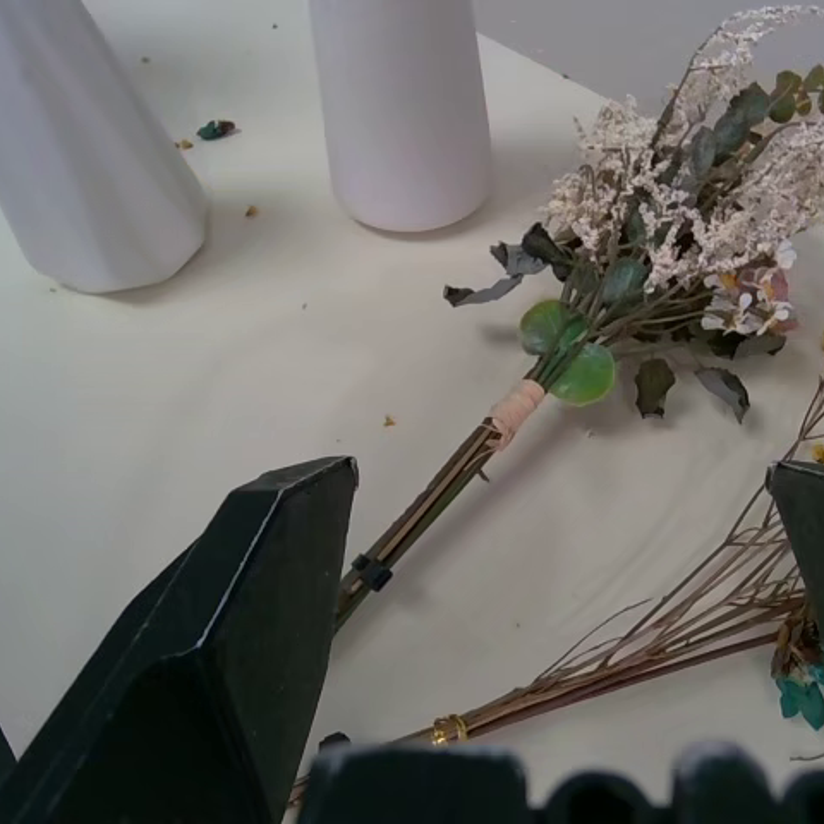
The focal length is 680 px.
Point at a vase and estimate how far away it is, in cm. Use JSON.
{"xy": [400, 72], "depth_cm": 28.5}
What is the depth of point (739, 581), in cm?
23.7
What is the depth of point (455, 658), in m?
0.22
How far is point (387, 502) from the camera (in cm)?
25.0
